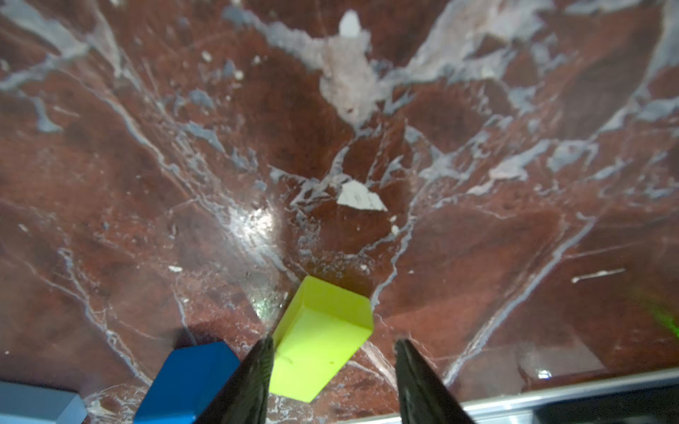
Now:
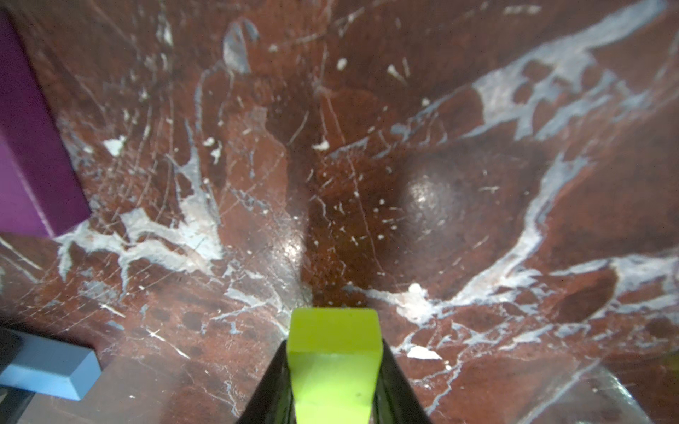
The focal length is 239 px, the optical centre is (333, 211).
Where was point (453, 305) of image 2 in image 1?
[410, 79]
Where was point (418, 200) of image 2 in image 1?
out of view
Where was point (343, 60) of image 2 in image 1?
out of view
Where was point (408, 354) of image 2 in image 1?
[339, 198]
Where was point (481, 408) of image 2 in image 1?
[433, 311]
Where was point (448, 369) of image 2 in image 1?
[394, 233]
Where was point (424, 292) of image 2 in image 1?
[366, 38]
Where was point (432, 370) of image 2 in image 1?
[372, 235]
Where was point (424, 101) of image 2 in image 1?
out of view
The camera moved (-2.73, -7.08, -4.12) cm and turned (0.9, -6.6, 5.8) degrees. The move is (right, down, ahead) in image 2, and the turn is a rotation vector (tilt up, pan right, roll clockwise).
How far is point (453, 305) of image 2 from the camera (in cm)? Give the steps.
Match in image 1: (410, 79)
Lens distortion: small, but non-square pixels can throw off triangulation
Estimated depth ≈ 10.2 cm
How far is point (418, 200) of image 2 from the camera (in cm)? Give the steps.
Match in image 1: out of view, so can't triangulate
Estimated depth ≈ 8.0 cm
